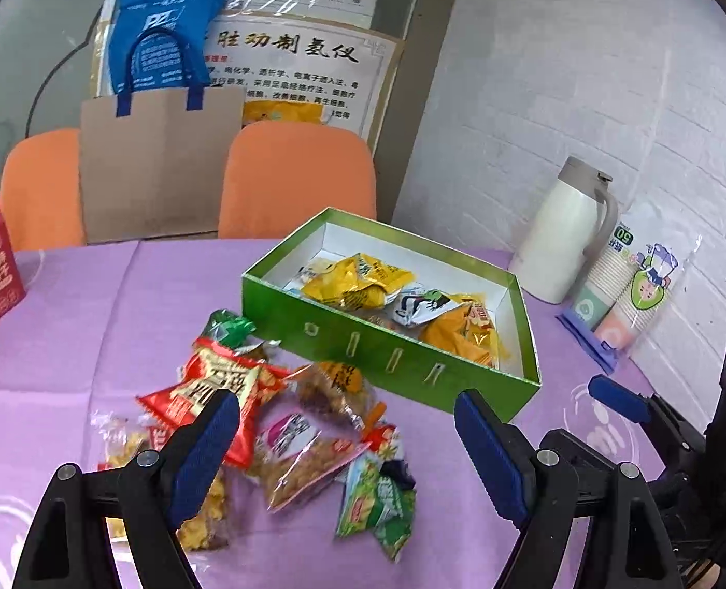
Which is the more distant of the green open box seen at (387, 356) and the white jug seen at (563, 232)?
Answer: Of the green open box seen at (387, 356) and the white jug seen at (563, 232), the camera is farther from the white jug.
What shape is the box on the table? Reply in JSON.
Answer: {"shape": "rectangular"}
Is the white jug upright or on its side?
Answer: Upright
please estimate depth for the paper bag seen at (154, 160)
[inches] Round it.
Answer: From where the picture was taken, the paper bag seen at (154, 160) is about 23 inches away.
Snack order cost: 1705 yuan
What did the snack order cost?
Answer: The snack order cost 1705 yuan.
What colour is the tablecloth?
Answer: The tablecloth is purple.
